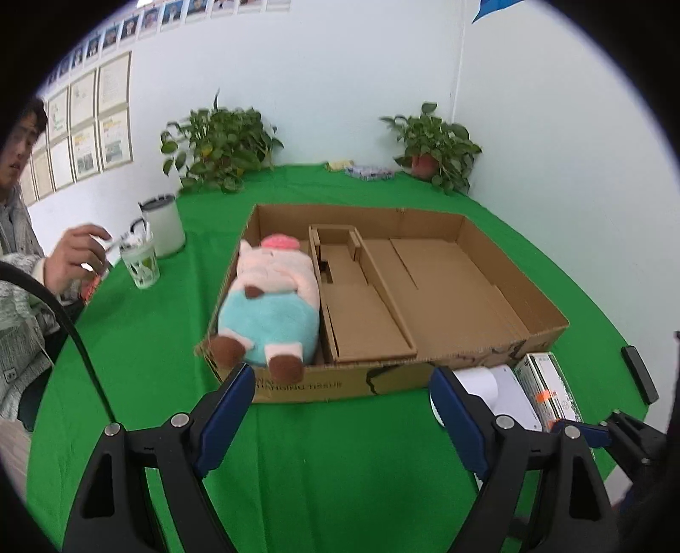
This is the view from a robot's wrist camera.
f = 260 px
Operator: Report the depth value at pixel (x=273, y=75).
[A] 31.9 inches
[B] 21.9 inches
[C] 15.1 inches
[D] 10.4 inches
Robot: A
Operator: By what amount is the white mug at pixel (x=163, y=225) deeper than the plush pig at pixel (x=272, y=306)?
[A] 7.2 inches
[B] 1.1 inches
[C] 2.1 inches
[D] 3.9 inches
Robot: A
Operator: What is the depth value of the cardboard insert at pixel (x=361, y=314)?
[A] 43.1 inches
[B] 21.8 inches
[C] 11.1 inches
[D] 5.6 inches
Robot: C
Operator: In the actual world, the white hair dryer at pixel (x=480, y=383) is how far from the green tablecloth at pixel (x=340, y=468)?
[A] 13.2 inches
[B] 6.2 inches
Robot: B
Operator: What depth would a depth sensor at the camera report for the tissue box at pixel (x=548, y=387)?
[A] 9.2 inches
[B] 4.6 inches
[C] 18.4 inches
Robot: A
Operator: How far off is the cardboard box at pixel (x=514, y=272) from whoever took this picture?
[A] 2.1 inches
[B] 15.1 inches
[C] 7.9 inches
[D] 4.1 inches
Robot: B
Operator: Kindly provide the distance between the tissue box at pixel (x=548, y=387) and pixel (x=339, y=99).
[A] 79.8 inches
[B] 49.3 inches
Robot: B
